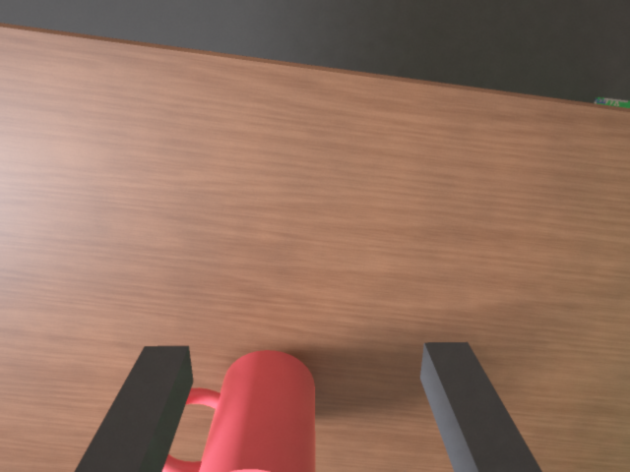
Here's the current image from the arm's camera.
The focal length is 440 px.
In the wrist camera, up or down from the end effector centerline, how far is the mug near (258, 418)? Use centimetres. Use signs: + is down.

9.9

How far the fingers are from the surface at (378, 269)? Use centimetres.

15.3

How far is the fingertip position from the surface at (442, 197)? Use centimetres.

16.4

Exercise: find the lateral displacement from the fingertips to the mug near (258, 418). Use centimetres. Use signs: + is right.

-2.8

In the wrist view, how should the gripper be shifted to sit in line with the surface at (73, 48)? Use centimetres. Count right and down as positive.

[-12.5, -9.5]

